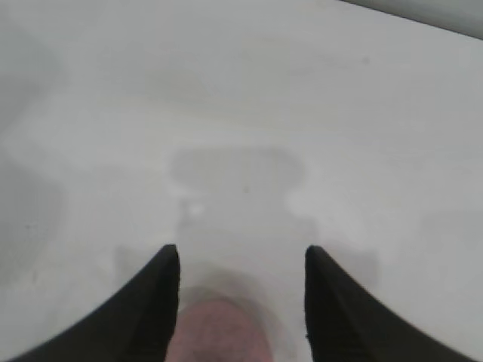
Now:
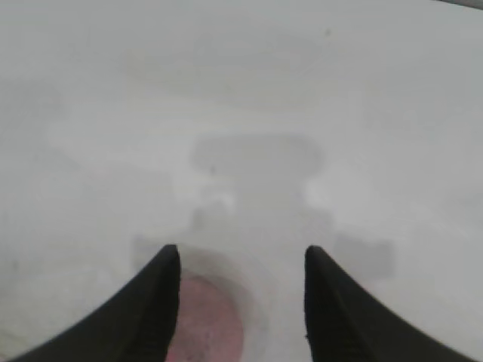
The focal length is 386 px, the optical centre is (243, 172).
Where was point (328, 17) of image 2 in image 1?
[368, 45]
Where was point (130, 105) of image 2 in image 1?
[165, 119]
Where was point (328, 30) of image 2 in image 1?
[368, 57]
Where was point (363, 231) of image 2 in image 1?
[394, 260]
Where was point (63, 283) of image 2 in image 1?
[82, 298]
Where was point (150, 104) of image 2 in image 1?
[185, 119]
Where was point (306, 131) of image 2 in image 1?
[341, 156]
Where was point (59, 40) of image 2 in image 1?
[96, 48]
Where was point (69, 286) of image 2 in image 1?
[89, 302]
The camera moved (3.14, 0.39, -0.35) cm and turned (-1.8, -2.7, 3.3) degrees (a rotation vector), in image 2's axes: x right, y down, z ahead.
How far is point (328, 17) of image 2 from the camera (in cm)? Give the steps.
Same point in image 1: (368, 45)
Lens distortion: small
Without the rotation = (368, 45) rotated by (1.8, 2.7, -3.3) degrees = (382, 21)
Shift in x = 382 − 328 = 54 px
Pixels from centre = 382 − 243 = 139 px
Depth = (focal length × move right − pixels from centre × move ahead) / shift = (386 × 3.14 − 139 × (-0.35)) / 54 = (1212.04 − (-48.65)) / 54 = 1260.69 / 54 = 23.3 cm
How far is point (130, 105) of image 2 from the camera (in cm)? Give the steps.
Same point in image 1: (165, 119)
Lens distortion: small
Without the rotation = (165, 119) rotated by (1.8, 2.7, -3.3) degrees = (180, 111)
Shift in x = 180 − 130 = 50 px
Pixels from centre = 180 − 243 = -63 px
Depth = (focal length × move right − pixels from centre × move ahead) / shift = (386 × 3.14 − (-63) × (-0.35)) / 50 = (1212.04 − 22.05) / 50 = 1189.99 / 50 = 23.8 cm
